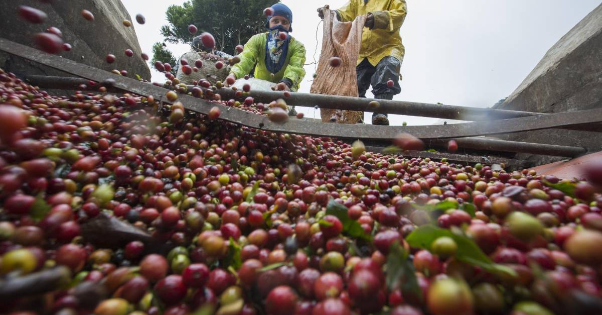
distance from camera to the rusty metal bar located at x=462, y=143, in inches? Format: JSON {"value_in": 84.1}
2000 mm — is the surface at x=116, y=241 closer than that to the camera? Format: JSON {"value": true}
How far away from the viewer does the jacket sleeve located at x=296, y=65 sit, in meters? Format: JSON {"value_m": 3.416}
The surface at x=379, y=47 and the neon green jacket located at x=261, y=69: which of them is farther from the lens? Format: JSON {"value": "neon green jacket located at x=261, y=69"}
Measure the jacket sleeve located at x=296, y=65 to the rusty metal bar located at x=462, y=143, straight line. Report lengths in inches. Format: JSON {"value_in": 75.1}
